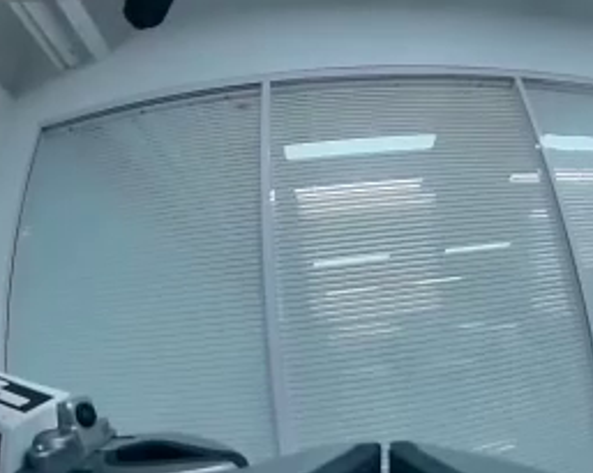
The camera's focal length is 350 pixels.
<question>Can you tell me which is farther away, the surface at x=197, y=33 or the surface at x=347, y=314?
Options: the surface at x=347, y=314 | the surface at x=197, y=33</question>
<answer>the surface at x=197, y=33</answer>
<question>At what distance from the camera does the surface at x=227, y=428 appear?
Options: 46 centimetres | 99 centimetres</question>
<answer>99 centimetres</answer>
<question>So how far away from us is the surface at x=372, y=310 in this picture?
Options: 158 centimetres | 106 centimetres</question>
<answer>106 centimetres</answer>
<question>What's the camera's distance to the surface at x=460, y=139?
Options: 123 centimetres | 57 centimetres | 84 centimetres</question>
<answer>123 centimetres</answer>
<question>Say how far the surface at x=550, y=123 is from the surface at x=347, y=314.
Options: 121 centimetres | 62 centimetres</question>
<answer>121 centimetres</answer>
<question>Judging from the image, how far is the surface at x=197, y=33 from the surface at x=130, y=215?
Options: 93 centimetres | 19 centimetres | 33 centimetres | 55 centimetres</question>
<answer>93 centimetres</answer>
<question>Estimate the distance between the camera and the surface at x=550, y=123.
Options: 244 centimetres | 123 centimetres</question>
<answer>123 centimetres</answer>
